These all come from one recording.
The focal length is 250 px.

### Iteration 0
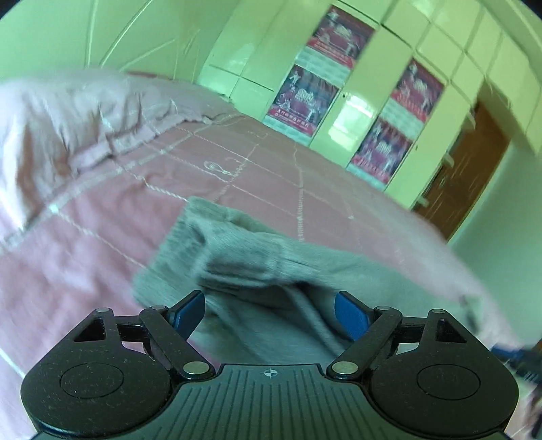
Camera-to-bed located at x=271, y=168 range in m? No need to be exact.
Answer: Maybe 0.6 m.

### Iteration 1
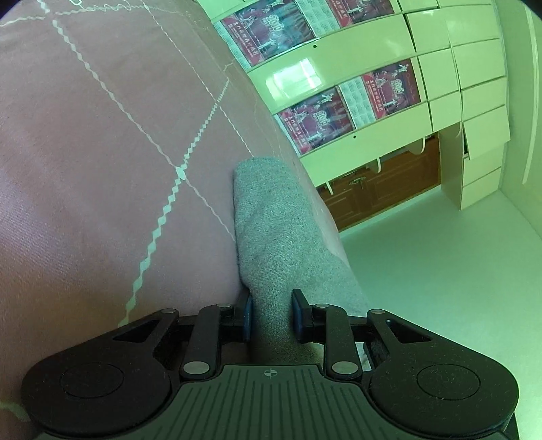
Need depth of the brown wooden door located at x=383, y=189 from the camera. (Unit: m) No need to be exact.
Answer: About 2.7 m from the camera.
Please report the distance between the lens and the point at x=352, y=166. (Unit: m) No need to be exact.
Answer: About 2.0 m from the camera.
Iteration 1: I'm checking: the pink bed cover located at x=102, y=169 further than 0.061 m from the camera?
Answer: yes
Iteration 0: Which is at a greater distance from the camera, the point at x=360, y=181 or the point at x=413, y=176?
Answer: Looks like the point at x=413, y=176.
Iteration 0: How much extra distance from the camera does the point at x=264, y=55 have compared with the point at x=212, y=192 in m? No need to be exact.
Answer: 1.1 m more distance.
